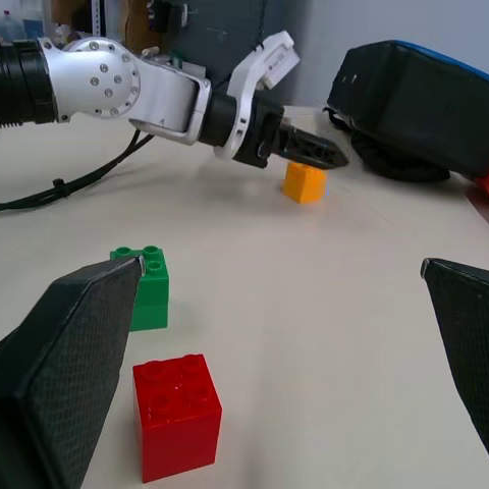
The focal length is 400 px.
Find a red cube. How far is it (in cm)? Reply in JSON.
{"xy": [177, 413], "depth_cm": 15.8}
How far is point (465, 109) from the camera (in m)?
0.488
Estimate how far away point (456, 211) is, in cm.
50.2
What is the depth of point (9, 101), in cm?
28.1
